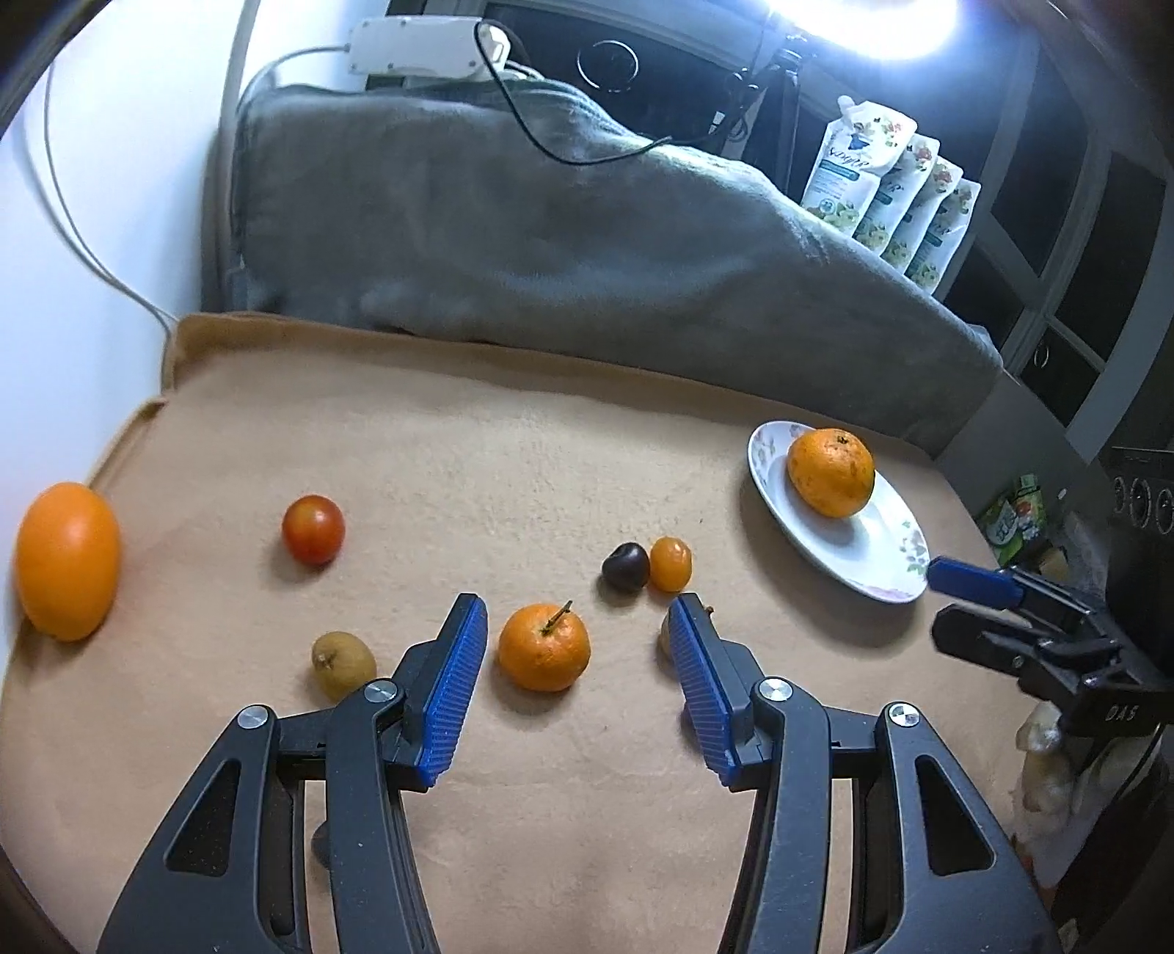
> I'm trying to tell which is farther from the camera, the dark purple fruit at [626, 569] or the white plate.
white plate
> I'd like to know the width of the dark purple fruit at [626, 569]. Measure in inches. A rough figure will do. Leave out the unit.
1
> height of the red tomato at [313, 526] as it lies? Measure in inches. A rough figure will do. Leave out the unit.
1
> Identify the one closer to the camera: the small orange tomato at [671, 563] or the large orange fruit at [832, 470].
small orange tomato
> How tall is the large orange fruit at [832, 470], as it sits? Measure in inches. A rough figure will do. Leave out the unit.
2
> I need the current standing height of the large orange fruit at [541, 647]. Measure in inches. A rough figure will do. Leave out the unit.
1
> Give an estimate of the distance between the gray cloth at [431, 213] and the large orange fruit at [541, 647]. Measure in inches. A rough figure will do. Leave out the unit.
11
